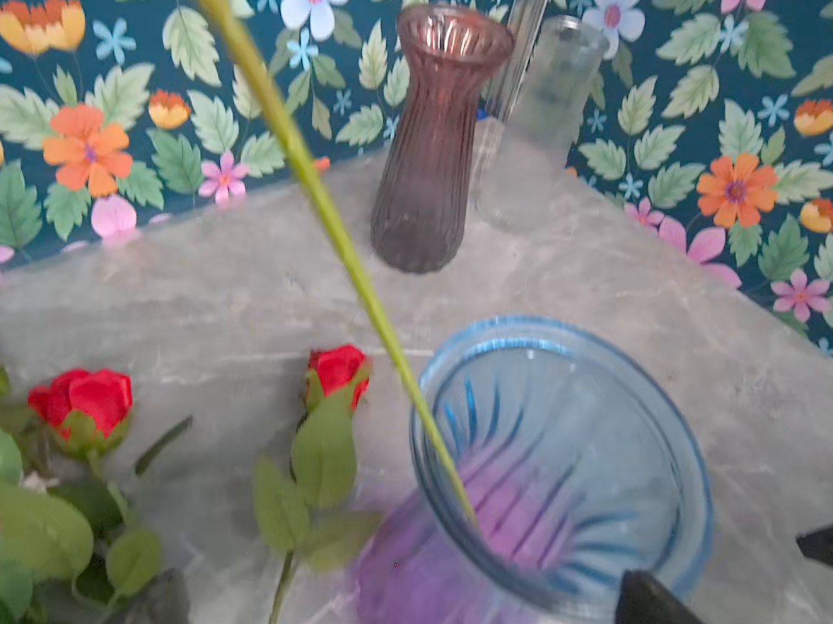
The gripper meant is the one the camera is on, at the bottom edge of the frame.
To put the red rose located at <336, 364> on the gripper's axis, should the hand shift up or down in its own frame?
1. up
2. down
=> 2. down
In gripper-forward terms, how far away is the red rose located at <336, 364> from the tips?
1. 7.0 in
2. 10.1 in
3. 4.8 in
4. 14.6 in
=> 2. 10.1 in
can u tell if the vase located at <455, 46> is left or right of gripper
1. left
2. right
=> 2. right
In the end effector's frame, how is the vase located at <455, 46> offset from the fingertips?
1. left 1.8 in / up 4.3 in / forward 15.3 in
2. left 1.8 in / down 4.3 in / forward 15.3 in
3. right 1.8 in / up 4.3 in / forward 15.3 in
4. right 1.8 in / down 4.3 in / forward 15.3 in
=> 3. right 1.8 in / up 4.3 in / forward 15.3 in
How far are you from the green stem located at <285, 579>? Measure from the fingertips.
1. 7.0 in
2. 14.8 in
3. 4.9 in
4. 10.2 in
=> 4. 10.2 in
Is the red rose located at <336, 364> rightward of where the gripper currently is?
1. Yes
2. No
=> 2. No
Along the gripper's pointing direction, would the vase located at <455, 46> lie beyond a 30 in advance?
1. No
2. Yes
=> 1. No
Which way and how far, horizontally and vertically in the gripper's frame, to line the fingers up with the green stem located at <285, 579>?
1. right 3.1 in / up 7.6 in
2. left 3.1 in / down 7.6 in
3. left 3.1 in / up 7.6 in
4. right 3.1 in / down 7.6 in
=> 2. left 3.1 in / down 7.6 in
